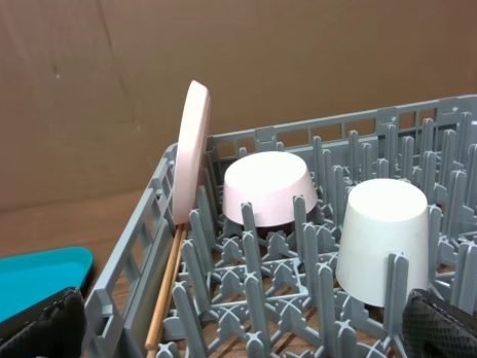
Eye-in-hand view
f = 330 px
> Determine the axial distance between the fingertips and the white cup seen at (386, 221). I need it in inches.
5.3 in
> To aim the TCP right at the chopstick seen at (159, 314), is that up or down in the image?
Down
> How far does the pink bowl seen at (267, 178) sit to either side of the jaws (inches)?
Right: 1.0 in
> If the hand keeps moving straight where it points, how far until the fingertips are level with the chopstick seen at (159, 314) (inches)?
5.8 in
> Sideways move to line up with the chopstick seen at (159, 314), please. I need it in inches.
Left: 2.9 in
